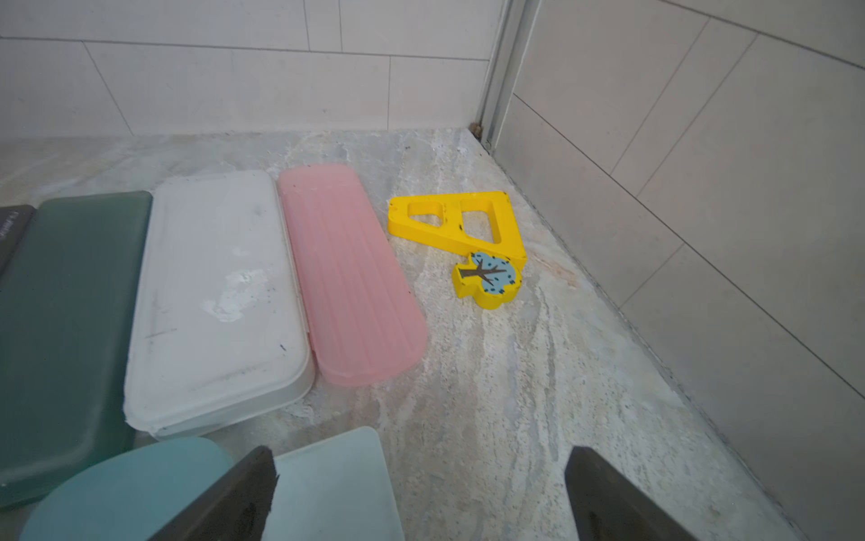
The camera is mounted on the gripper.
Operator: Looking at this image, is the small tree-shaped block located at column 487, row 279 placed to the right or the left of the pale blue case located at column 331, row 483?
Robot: Right
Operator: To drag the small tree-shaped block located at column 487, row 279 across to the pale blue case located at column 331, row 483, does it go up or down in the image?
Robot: Down
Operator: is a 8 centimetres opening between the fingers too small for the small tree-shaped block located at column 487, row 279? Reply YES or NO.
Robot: NO
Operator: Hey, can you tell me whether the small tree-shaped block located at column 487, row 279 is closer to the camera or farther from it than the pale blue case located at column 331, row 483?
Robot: Farther
